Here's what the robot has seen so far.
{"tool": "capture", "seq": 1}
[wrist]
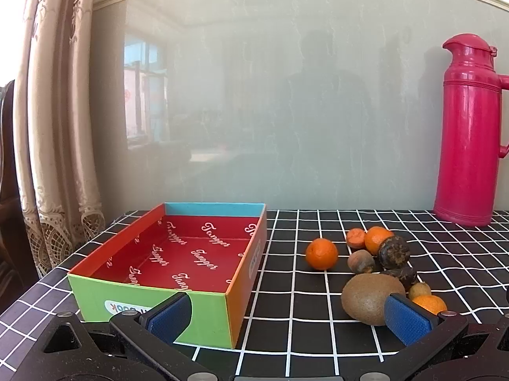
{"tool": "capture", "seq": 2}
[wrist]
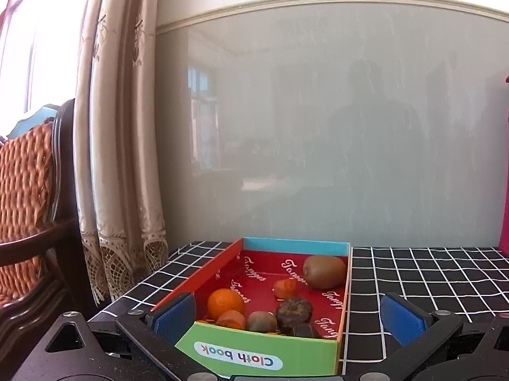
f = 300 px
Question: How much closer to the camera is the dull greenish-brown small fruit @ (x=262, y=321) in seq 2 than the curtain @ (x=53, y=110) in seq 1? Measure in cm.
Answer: 17.1 cm

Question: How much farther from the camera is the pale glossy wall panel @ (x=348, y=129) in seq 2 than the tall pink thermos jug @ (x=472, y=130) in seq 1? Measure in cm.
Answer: 11.6 cm

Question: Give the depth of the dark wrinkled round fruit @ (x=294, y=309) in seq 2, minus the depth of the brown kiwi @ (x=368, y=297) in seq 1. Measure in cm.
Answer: 5.6 cm

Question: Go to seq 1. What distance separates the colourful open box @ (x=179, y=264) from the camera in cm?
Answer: approximately 36.8 cm

